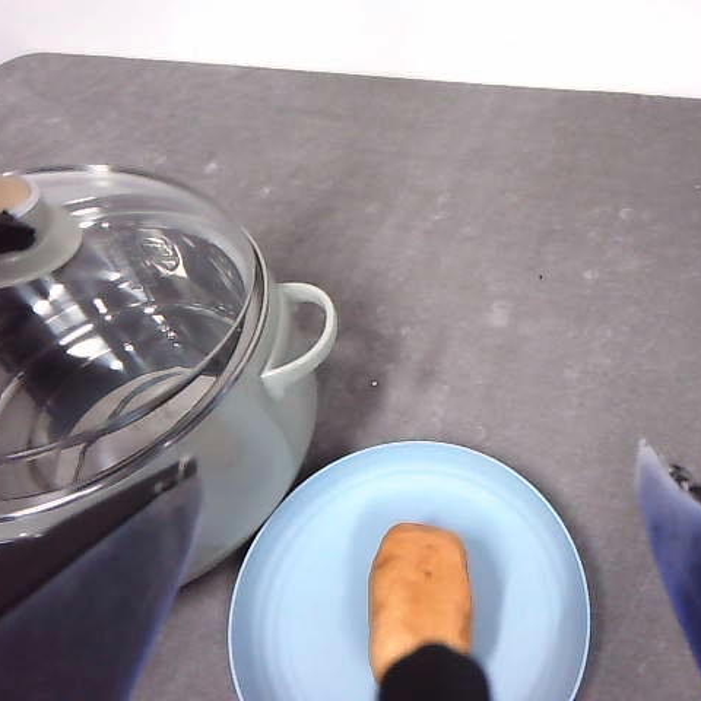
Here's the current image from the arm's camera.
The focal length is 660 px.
Does the lid located at (107, 338) lie left or right of the jaws? Tell me briefly.
Answer: From what I can see, left.
What's the horizontal offset of the plate located at (295, 599) from the tool tip in this view in m? Tell me briefly.
Answer: 0.075m left, approximately.
would 0.47m of forward travel leave the gripper short of the lid located at (107, 338)
Answer: No.
Tool tip moves 0.4m along its heading. Still short of the plate located at (295, 599) afterwards?
Answer: No.
